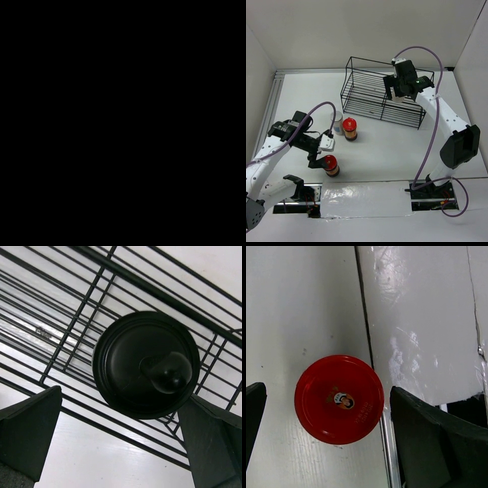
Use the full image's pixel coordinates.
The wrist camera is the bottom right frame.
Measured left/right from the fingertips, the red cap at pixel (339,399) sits 0.8 centimetres right.
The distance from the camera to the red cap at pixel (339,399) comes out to 16.4 centimetres.
